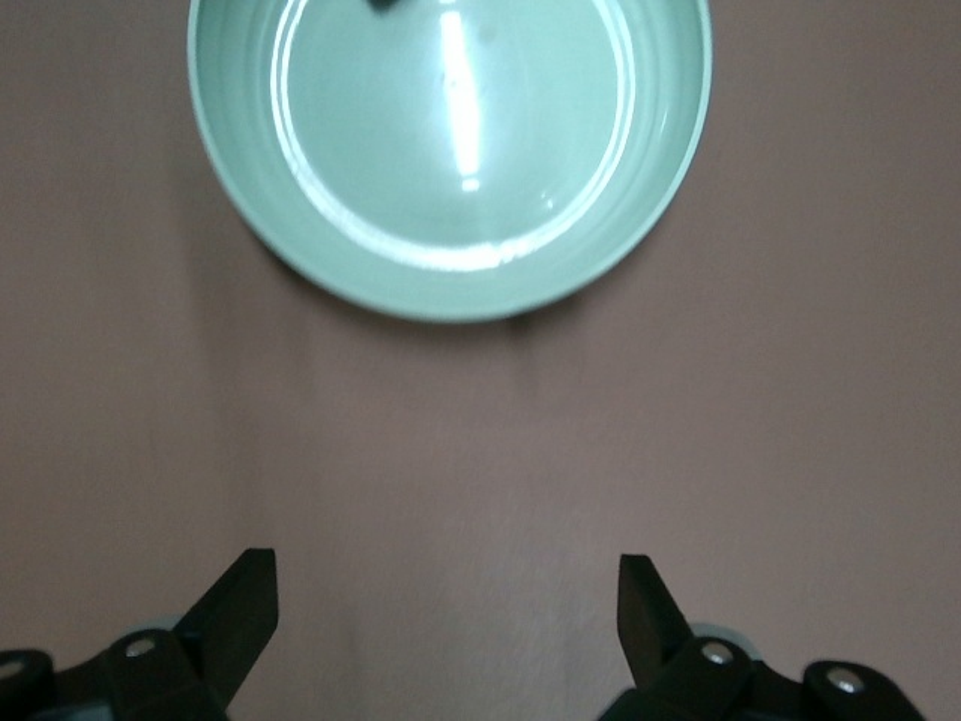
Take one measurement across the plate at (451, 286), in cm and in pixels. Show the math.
Real span ~ 18.1 cm
Edge pixels: (210, 161), (689, 161)
Span in pixels = 689 - 210 = 479 px
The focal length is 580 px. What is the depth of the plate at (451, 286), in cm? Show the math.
Depth = focal length * real span / span in pixels = 580 * 18.1 / 479 = 21.9 cm
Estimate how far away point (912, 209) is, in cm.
25.5
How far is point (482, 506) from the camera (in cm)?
25.5
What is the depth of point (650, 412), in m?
0.26
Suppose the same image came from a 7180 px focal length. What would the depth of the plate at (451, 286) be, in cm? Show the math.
Depth = focal length * real span / span in pixels = 7180 * 18.1 / 479 = 271.3 cm
